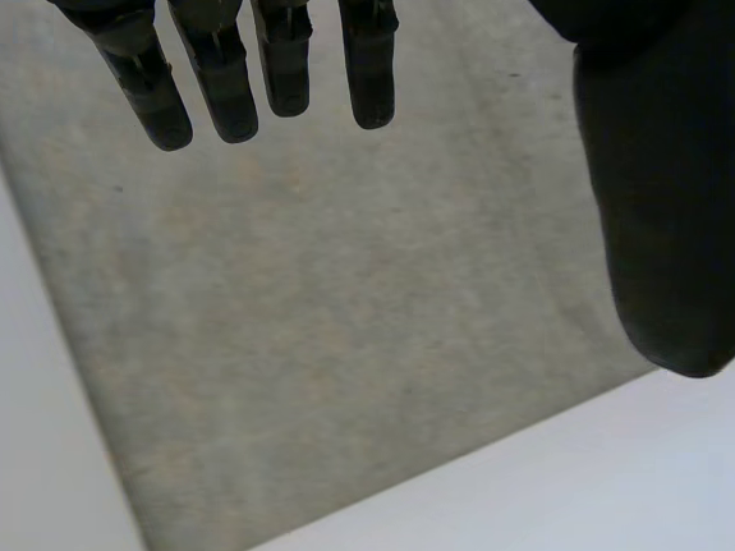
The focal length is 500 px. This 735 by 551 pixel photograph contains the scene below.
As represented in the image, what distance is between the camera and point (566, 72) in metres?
0.65

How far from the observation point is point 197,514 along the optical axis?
24.09 inches

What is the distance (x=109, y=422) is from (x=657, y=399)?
643mm

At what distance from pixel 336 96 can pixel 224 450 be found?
0.46m

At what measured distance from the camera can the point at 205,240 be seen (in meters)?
0.62

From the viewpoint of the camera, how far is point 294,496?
61.6 cm

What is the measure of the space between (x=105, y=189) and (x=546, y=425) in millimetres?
615

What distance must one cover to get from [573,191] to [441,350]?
270 mm

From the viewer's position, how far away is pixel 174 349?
619 millimetres

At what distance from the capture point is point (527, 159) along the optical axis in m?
0.64

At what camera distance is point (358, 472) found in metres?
0.62

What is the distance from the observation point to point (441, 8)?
2.124ft

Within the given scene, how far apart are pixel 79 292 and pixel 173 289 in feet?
0.37

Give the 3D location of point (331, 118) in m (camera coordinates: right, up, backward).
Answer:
(-0.045, 0.200, -0.636)

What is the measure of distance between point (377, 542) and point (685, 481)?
0.28 meters

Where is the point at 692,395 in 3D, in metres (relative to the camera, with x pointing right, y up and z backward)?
(0.350, -0.130, -0.527)

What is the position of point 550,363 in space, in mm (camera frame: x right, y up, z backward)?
(233, -113, -633)

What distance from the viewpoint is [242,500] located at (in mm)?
614
